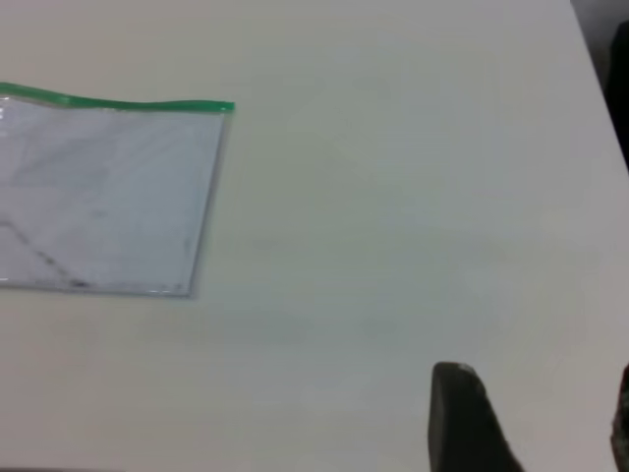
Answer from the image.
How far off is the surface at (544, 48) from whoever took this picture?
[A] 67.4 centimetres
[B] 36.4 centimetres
[A] 67.4 centimetres
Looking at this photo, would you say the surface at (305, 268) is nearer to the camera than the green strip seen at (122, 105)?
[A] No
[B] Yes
[B] Yes
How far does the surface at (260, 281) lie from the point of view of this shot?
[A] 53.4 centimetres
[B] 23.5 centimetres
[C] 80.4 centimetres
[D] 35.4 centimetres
[A] 53.4 centimetres
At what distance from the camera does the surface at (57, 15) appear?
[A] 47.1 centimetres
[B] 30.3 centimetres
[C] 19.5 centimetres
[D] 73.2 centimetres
[D] 73.2 centimetres
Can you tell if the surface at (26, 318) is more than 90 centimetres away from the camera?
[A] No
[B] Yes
[A] No
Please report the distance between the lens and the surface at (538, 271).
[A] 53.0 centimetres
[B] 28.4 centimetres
[A] 53.0 centimetres
